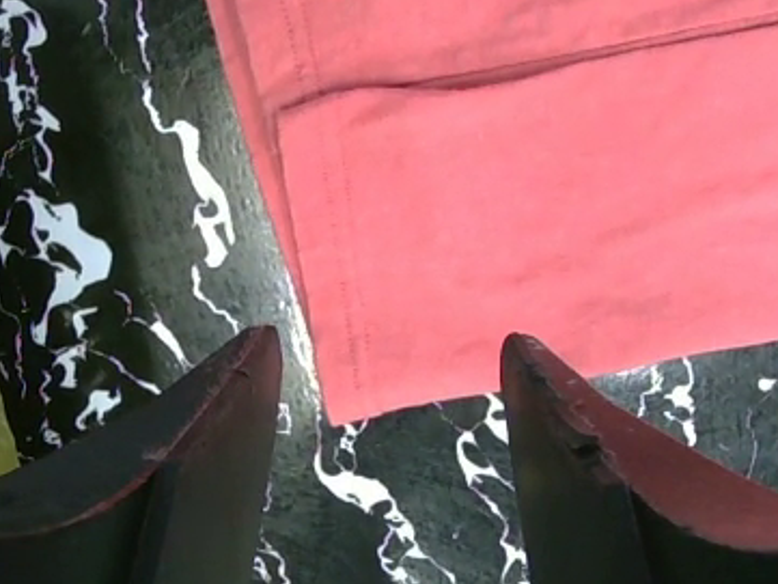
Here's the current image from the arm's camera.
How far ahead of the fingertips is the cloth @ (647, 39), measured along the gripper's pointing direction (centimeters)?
approx. 13.7 centimeters

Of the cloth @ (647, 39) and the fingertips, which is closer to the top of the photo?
the cloth @ (647, 39)

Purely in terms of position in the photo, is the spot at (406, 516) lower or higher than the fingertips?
lower

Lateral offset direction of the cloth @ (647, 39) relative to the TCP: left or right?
right

